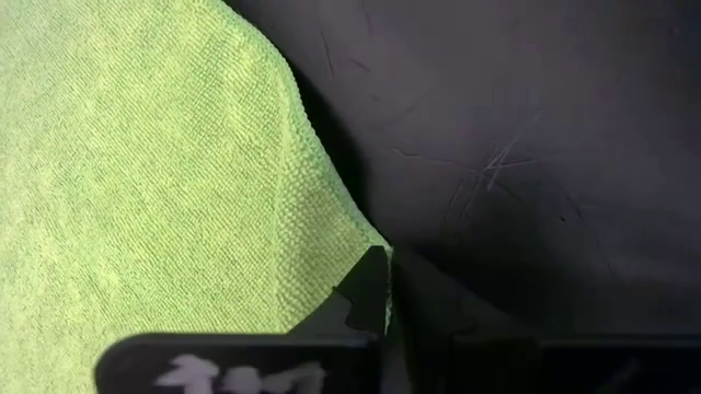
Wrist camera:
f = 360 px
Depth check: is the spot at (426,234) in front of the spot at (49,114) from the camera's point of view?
yes
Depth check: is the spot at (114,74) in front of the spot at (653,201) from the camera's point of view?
no
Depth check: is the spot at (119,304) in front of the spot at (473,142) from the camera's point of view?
no
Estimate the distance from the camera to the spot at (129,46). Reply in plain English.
About 171 mm.
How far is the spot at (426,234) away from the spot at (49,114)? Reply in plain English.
It's about 212 mm.
